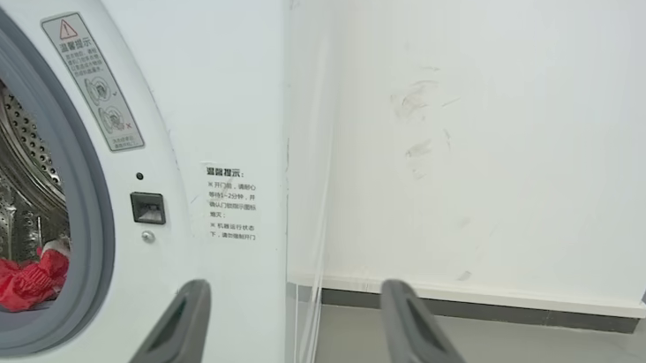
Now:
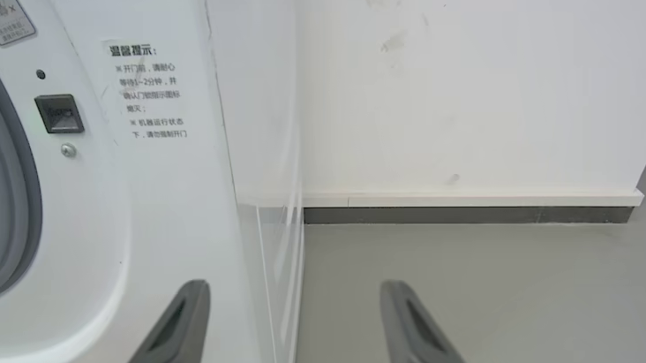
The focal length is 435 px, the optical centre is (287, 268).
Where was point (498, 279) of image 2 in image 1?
out of view
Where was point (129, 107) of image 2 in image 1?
[212, 212]
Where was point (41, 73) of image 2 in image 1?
[140, 175]
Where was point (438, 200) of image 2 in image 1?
[450, 293]
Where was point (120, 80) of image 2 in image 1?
[209, 192]
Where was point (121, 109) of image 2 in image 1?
[205, 213]
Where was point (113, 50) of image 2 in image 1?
[209, 170]
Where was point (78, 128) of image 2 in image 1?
[160, 220]
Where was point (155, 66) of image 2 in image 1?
[240, 185]
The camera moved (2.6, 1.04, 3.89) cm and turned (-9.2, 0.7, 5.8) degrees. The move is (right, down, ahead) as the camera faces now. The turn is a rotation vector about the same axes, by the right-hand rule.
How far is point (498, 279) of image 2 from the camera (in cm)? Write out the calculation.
In image 1: out of view, so can't triangulate
Estimated depth ≈ 81.2 cm
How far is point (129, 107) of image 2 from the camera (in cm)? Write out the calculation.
In image 1: (212, 212)
Lens distortion: small
With the camera's turn undone = (212, 212) rotated by (9.2, -0.7, -5.8) degrees = (195, 147)
Parallax in x = 195 - 129 = 66 px
Pixels from centre = 195 - 287 = -92 px
Depth = (focal length × move right - pixels from centre × move ahead) / parallax = (435 × 2.6 - (-92) × 3.89) / 66 = (1131 - (-357.88)) / 66 = 1488.88 / 66 = 22.6 cm
